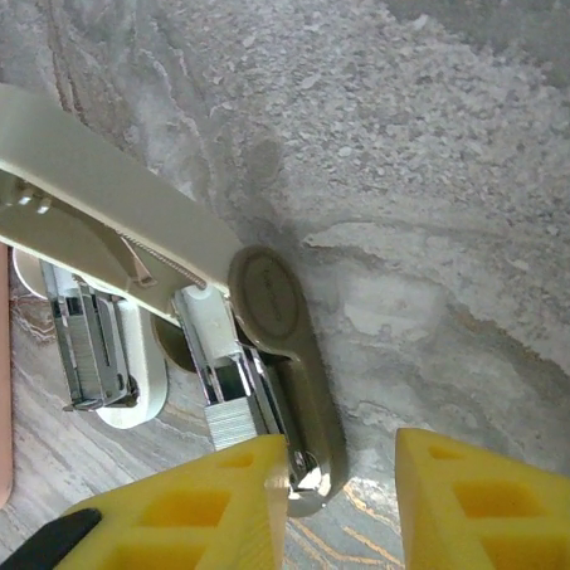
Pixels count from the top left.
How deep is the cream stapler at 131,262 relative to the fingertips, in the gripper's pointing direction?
~2.7 cm
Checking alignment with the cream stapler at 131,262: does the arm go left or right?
left
